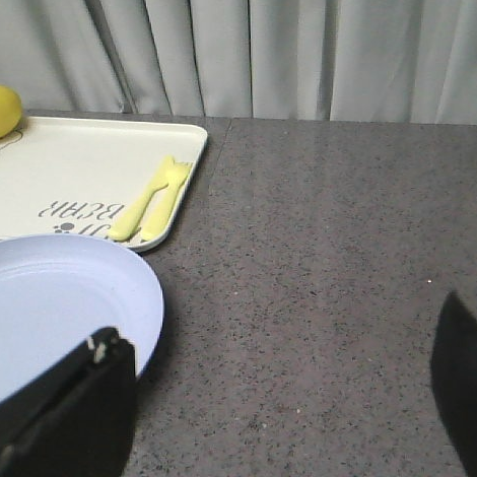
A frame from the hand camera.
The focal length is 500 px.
> What's the fingertip-to-target distance if the target is the plate located at (27, 296)?
[A] 0.736 metres
[B] 0.097 metres
[C] 0.375 metres
[D] 0.191 metres
C
